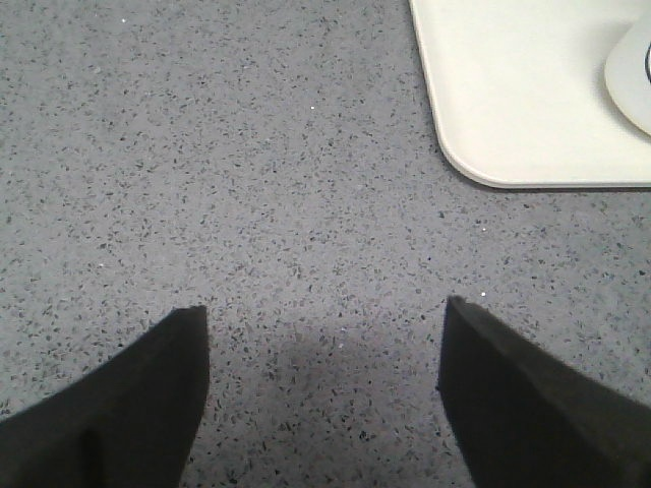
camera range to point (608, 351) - 9.6 in
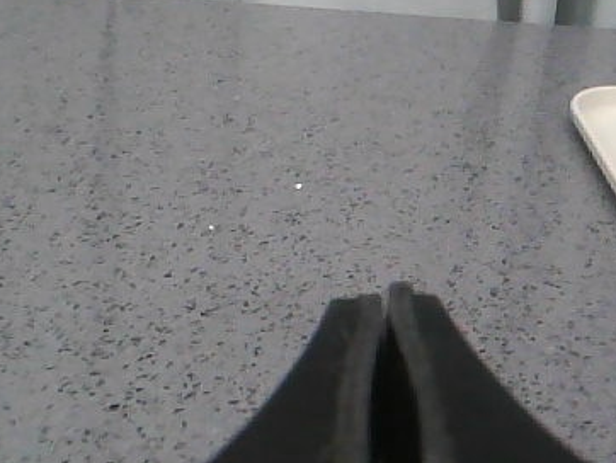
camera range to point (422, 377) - 3.7 in
